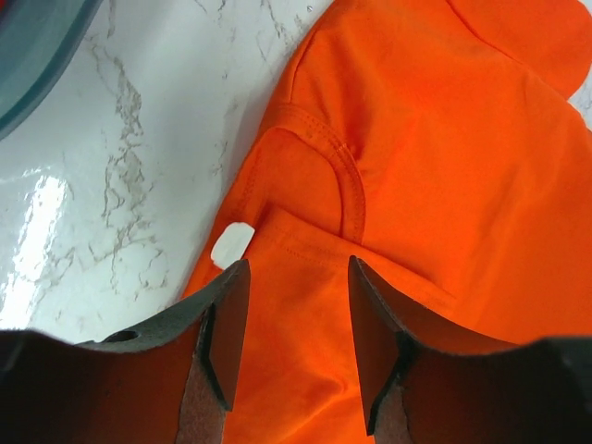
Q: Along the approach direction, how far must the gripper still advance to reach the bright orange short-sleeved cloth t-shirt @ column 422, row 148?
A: 10.8 cm
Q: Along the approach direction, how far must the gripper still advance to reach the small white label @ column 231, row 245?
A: 3.4 cm
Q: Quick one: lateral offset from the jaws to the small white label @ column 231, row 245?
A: left 3.5 cm
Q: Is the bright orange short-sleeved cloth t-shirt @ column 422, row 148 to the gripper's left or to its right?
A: right
